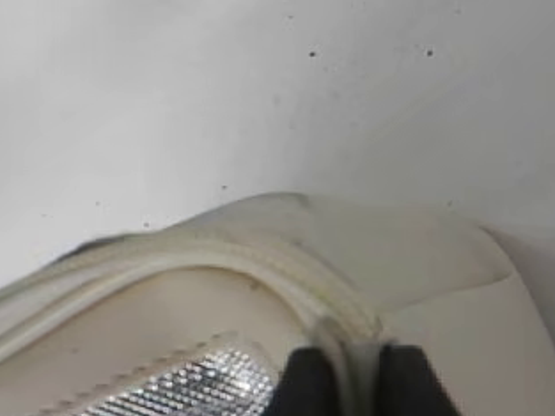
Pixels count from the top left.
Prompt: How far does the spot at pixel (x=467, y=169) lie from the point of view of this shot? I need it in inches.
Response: 9.6in

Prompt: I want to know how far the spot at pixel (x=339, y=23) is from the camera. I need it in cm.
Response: 26.3cm

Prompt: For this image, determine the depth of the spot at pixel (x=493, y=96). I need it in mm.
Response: 241mm

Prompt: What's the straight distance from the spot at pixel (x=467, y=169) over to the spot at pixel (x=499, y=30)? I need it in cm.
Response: 3.9cm

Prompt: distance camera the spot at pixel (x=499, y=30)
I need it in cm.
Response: 24.0cm

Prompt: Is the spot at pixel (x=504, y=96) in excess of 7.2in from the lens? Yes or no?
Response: yes

